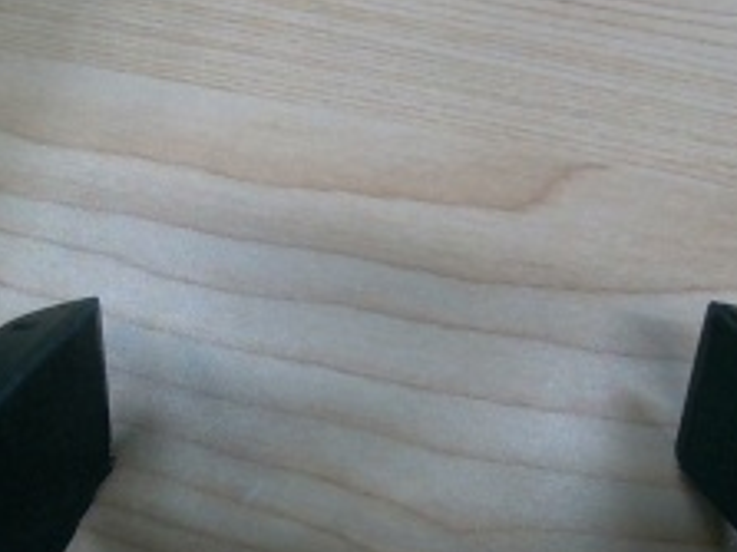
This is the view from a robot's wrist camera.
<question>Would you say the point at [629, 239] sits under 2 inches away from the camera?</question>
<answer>no</answer>
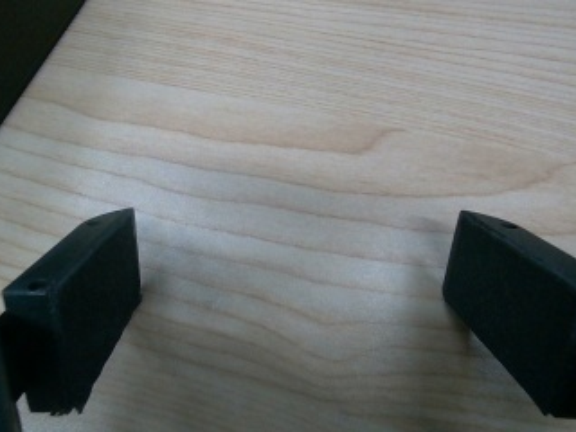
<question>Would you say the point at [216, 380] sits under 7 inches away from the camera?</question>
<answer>yes</answer>
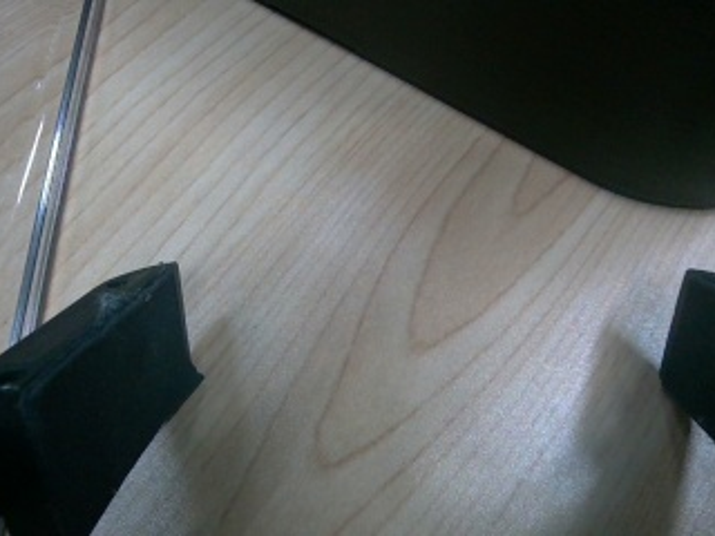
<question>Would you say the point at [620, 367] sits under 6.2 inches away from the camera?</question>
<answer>yes</answer>
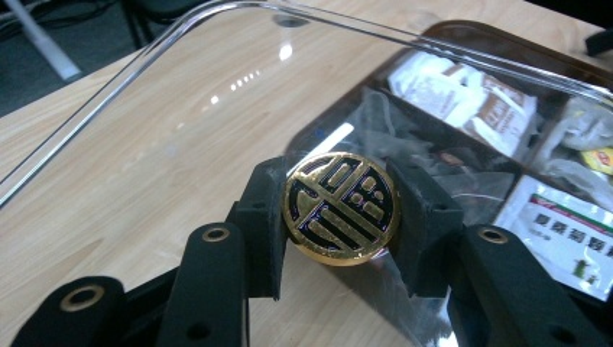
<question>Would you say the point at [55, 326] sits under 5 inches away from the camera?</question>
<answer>yes</answer>
